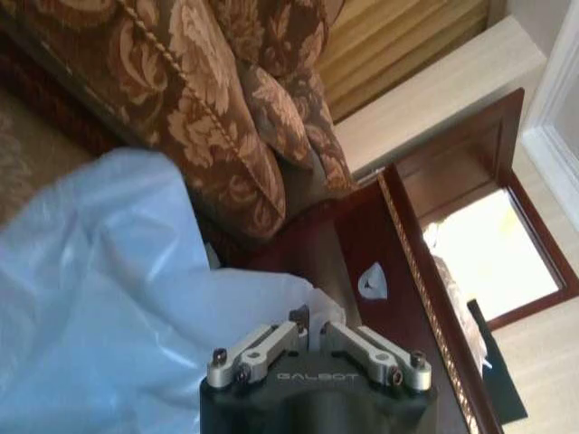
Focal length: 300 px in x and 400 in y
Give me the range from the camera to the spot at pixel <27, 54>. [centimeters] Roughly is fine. The spot at pixel <27, 54> sits about 64 centimeters away.
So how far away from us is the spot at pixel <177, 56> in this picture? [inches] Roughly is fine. I'd say 27 inches.
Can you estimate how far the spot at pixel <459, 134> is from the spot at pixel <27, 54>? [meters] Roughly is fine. 2.65 meters or so.
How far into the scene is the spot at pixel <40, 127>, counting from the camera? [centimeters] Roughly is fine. It's 79 centimeters away.
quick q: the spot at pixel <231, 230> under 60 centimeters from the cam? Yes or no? No
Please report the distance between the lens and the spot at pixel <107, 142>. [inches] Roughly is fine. Roughly 32 inches from the viewpoint.
